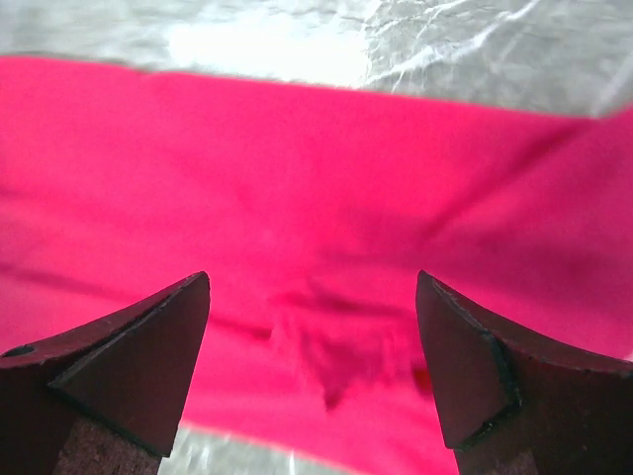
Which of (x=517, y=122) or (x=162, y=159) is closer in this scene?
(x=517, y=122)

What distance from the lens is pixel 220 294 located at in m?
0.240

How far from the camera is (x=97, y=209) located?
24.1 centimetres

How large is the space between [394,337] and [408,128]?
11.5 cm

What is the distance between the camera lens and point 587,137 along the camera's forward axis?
16.9cm

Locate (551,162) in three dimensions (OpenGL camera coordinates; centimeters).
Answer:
(10.3, 3.3, -17.6)

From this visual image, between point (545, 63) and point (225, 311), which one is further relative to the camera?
point (225, 311)

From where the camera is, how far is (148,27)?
0.202m

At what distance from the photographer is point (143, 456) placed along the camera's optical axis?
0.097 metres

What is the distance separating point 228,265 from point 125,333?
144 millimetres

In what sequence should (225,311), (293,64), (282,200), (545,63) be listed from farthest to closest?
(225,311), (282,200), (293,64), (545,63)

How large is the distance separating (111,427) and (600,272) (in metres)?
0.206

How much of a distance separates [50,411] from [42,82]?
0.231 m

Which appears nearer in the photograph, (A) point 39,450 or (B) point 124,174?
(A) point 39,450

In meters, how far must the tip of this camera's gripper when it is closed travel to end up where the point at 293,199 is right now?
0.073

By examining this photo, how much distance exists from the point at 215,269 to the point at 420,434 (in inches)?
6.35

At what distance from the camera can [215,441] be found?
0.934 feet

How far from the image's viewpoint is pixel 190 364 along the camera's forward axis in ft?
0.421

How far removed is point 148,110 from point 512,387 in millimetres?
218

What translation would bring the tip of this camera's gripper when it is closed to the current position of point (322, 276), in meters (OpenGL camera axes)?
(0.004, -0.005, -0.071)

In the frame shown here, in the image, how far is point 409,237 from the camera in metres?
0.203

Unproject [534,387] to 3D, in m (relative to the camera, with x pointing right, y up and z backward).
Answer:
(0.035, -0.025, -0.064)

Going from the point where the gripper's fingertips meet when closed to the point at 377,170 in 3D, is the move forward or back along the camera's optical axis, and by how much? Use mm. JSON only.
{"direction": "forward", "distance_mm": 46}

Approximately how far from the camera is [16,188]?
0.249 meters

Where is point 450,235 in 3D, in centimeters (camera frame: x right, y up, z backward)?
(6.4, 0.0, -19.7)

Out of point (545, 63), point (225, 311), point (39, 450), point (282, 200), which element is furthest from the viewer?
point (225, 311)

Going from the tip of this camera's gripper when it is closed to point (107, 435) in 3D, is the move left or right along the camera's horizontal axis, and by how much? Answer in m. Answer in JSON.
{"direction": "left", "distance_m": 0.040}
